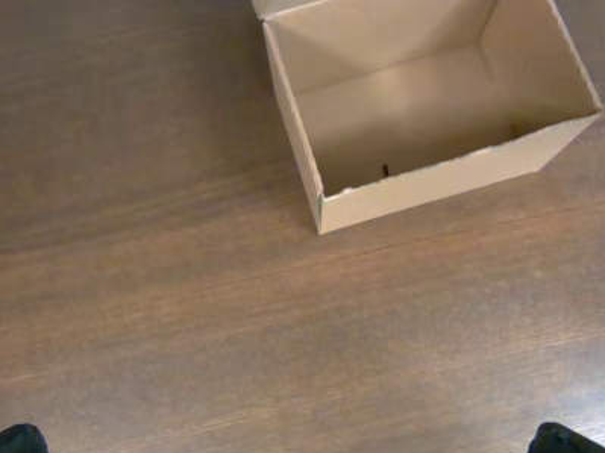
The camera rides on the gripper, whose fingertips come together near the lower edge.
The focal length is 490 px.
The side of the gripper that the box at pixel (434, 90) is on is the right.
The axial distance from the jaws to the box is 15.3 inches.
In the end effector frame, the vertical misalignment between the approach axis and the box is 1.1 inches up.
